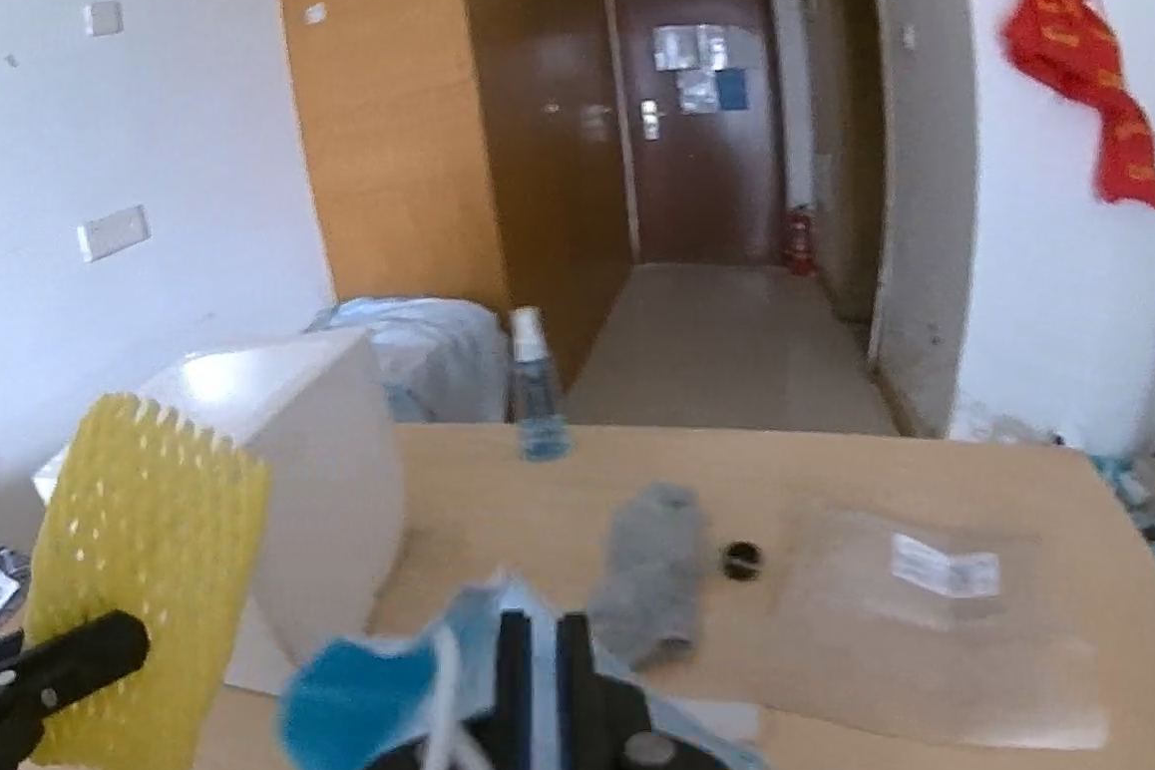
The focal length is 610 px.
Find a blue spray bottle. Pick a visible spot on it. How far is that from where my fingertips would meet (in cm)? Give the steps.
Where the fingertips would meet: pixel (546, 640), depth ≈ 12.9 cm
Blue spray bottle: pixel (538, 389), depth ≈ 48.5 cm
Forward = object depth - fingertip depth = 48.5 - 12.9 = 35.6 cm
Right of the fingertips ≈ -0.3 cm
Down from the fingertips ≈ -10.3 cm
Distance = sqrt(forward^2 + right^2 + down^2) = sqrt(35.6^2 + (-0.3)^2 + (-10.3)^2) = 37.1 cm
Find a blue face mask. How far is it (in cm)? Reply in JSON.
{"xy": [361, 703], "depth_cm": 12.4}
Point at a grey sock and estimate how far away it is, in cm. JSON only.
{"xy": [655, 574], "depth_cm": 35.7}
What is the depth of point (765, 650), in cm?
31.5
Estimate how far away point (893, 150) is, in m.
1.64
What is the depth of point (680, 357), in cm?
254.1
